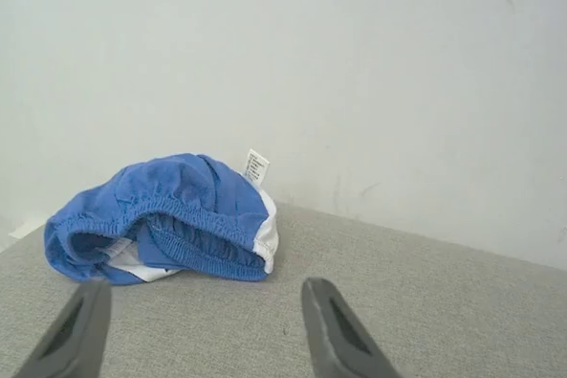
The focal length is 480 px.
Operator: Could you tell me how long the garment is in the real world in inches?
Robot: 7.0 in.
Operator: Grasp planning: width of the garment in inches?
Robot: Looks like 3.6 in.
